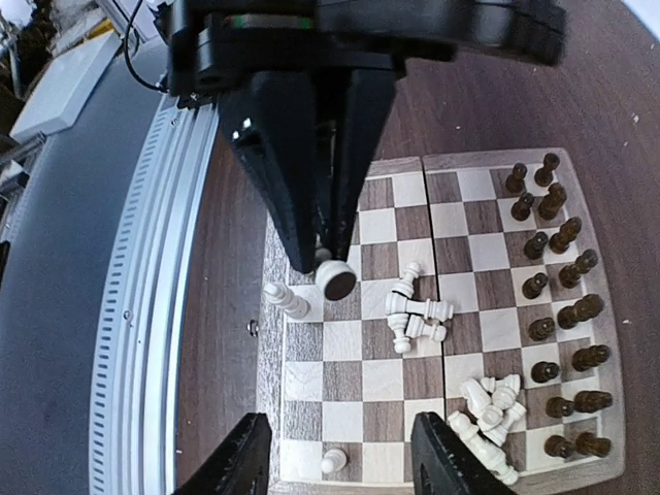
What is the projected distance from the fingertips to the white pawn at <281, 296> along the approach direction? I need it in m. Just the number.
0.13

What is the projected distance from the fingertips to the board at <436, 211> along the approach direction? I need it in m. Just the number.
0.20

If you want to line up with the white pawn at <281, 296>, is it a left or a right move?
left

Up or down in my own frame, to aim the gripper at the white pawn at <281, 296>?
down

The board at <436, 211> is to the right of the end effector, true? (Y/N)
Y.

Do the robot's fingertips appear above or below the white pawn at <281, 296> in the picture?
Below.

